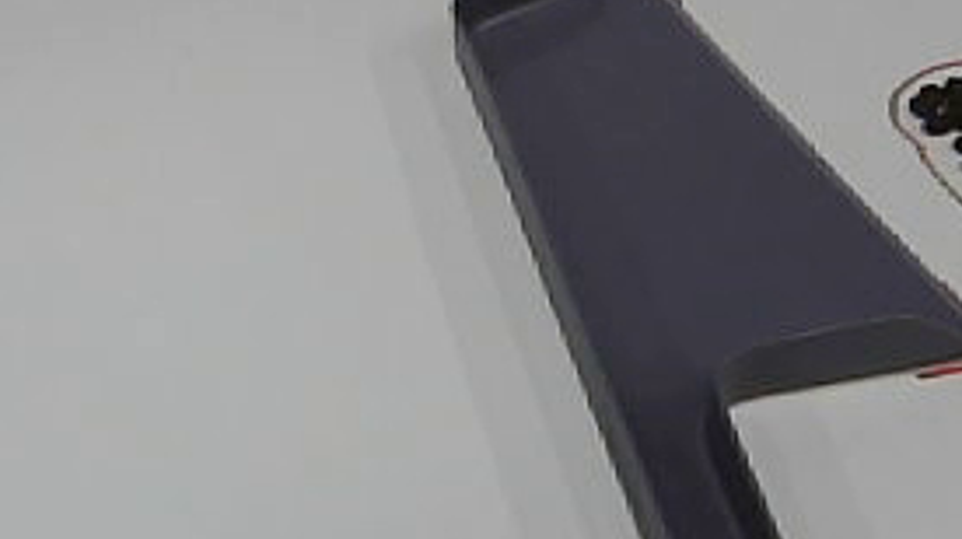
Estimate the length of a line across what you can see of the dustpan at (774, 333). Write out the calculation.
True size ≈ 10.8 cm
Edges: (588, 404), (932, 273)
Apparent size = sqrt((932 - 588)^2 + (404 - 273)^2) = 368 px
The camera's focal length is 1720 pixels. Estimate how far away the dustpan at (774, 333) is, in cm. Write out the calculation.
Distance from the camera = focal length * true size / apparent size = 1720 * 10.8 / 368 = 50.5 cm
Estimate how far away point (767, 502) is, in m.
0.44
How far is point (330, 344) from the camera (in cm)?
49.4
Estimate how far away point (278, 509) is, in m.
0.46
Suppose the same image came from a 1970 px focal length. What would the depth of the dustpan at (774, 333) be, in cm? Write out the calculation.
Distance from the camera = focal length * true size / apparent size = 1970 * 10.8 / 368 = 57.8 cm
